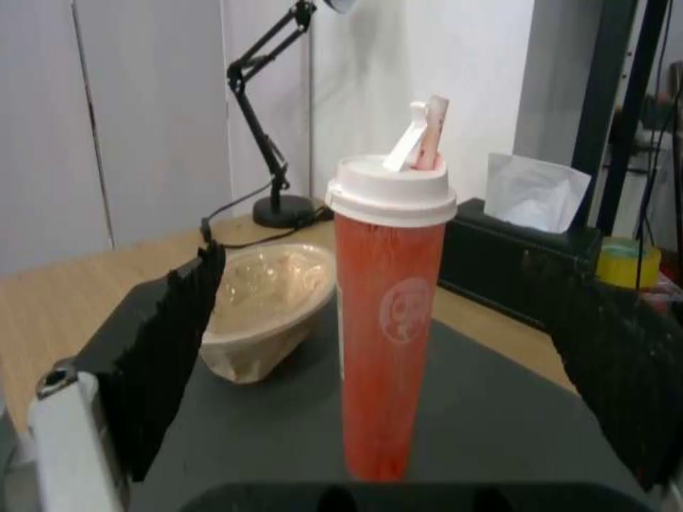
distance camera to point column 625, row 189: 55 inches.
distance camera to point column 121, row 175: 38 inches.
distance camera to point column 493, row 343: 18 inches.
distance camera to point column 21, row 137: 32 inches.
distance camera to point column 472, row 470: 12 inches.
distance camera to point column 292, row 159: 39 inches.
